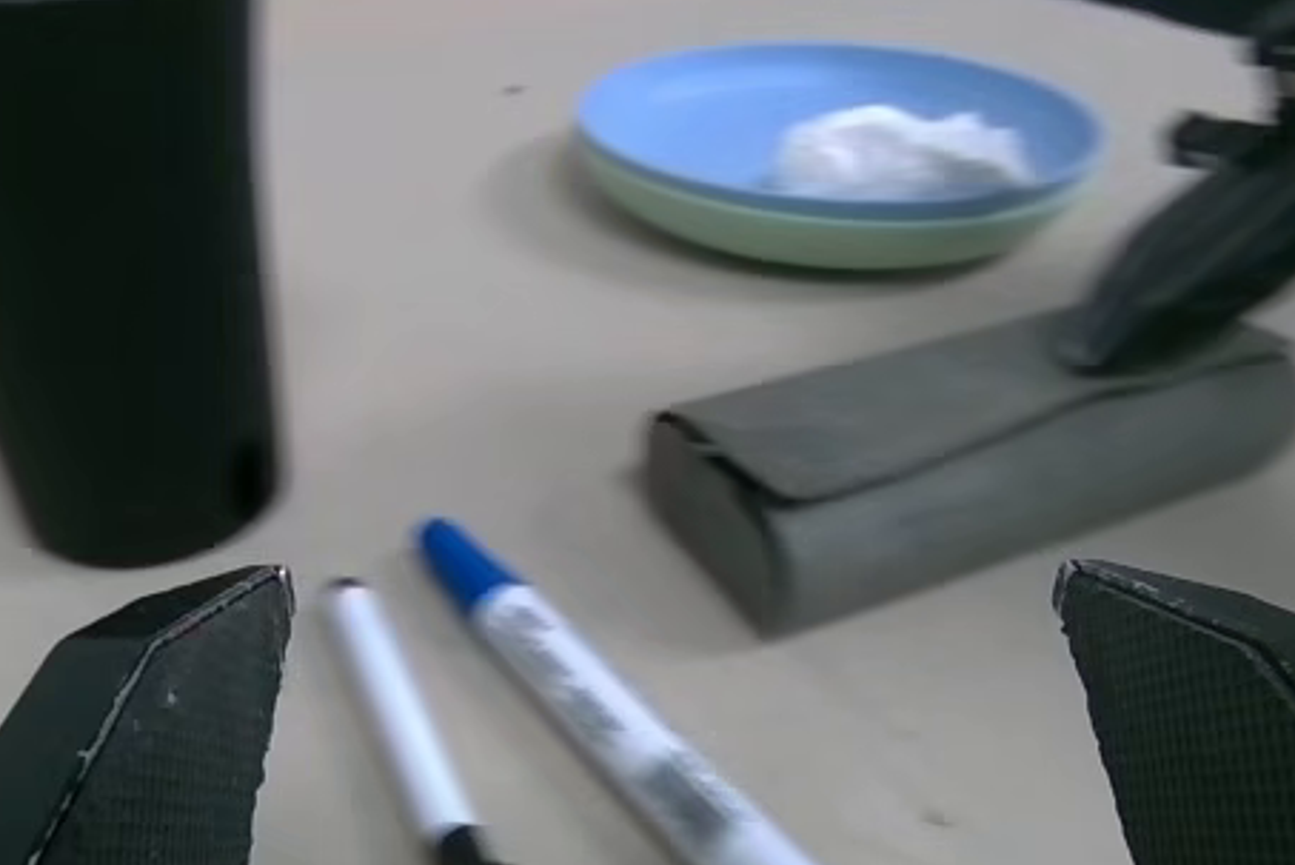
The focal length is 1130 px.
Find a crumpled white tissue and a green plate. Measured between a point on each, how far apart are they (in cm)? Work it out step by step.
Crumpled white tissue: at (902, 147), depth ≈ 36.0 cm
Green plate: at (808, 235), depth ≈ 35.2 cm
Gap in the image plane ≈ 4.5 cm
Depth gap = 36.0 − 35.2 = 0.8 cm
Total distance = √(gap in the image plane² + depth gap²) = √(4.5² + 0.8²) = 4.6 cm
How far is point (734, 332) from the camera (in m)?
0.339
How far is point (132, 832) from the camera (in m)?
0.069
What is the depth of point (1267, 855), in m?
0.072
